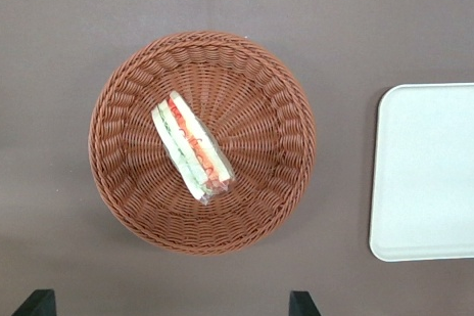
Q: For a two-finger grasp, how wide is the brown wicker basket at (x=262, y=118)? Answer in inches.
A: 11.4
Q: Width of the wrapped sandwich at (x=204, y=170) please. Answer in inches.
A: 2.2
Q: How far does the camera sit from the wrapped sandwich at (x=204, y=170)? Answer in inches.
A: 17.7
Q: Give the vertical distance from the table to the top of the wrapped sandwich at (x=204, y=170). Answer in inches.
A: 5.1
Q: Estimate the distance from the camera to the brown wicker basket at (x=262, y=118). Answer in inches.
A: 21.5
